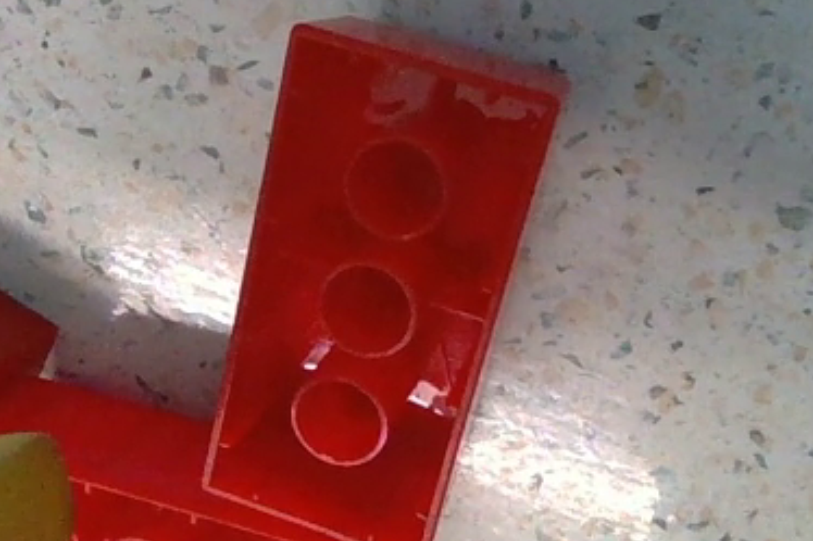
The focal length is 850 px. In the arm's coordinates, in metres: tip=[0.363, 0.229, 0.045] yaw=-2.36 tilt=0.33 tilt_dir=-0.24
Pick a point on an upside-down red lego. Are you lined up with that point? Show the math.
Upside-down red lego: pixel (390, 316)
Where the gripper would land: (518, 355)
Gap right in the image: about -0.013 m
Gap up in the image: about 0.013 m
Image right, in the arm's axes = (cos(yaw), sin(yaw)) = (cos(-2.36), sin(-2.36)) = (-0.710, -0.704)
Image up, in the arm's axes = (-sin(yaw), cos(yaw)) = (0.704, -0.710)
Move = gap right * image right + gap up * image up = -0.013 * (-0.710, -0.704) + 0.013 * (0.704, -0.710) = (0.018, 0.000) m
Target = tip + move = (0.363, 0.229) + (0.018, 0.000) = (0.381, 0.229) m
Distance to move = sqrt(0.018^2 + 0.000^2) = 0.018 m
Lined up (within 0.02 m)? 0.018 < 0.02, so yes
